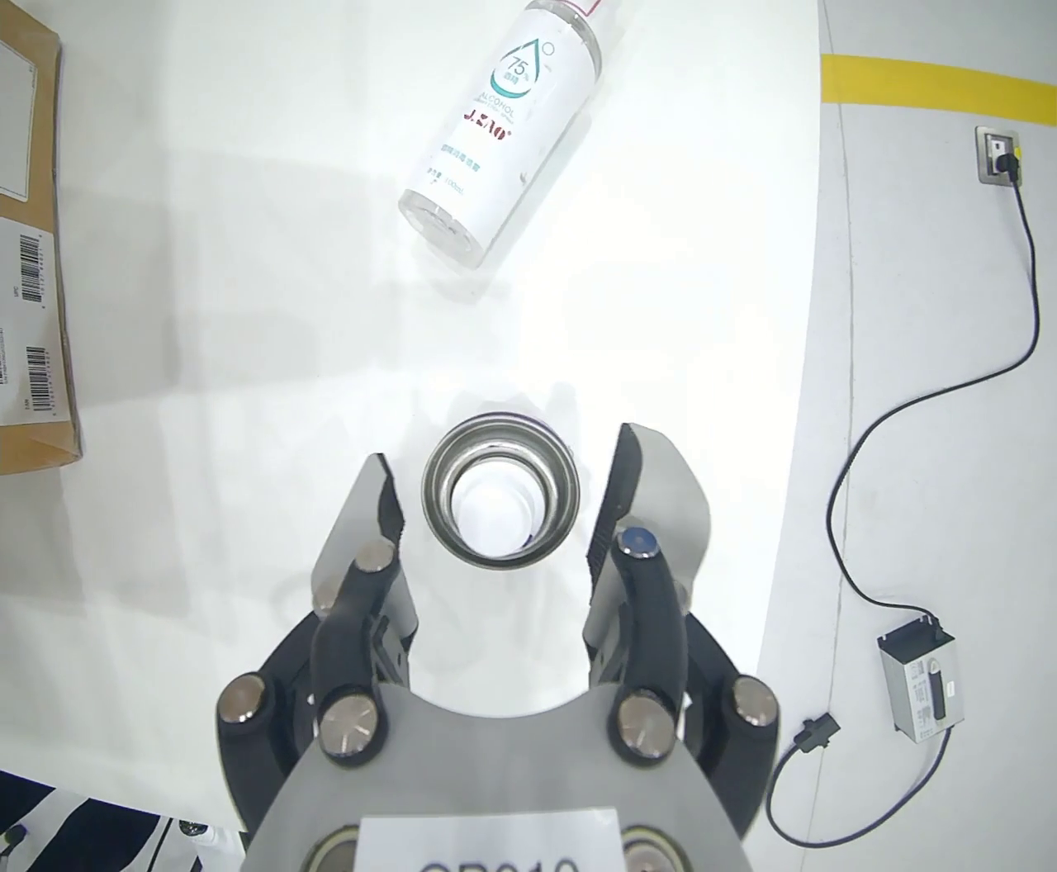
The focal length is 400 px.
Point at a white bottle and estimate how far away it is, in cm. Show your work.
Pixel: (485, 155)
Edge pixels: (470, 87), (555, 143)
Size in pixels = √((555 - 470)² + (143 - 87)²) = 102 px
True size ≈ 3.7 cm
Depth = focal length · true size / size in pixels = 400 · 3.7 / 102 = 14.5 cm
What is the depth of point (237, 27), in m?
0.171
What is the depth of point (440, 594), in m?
0.206
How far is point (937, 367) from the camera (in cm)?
71.7
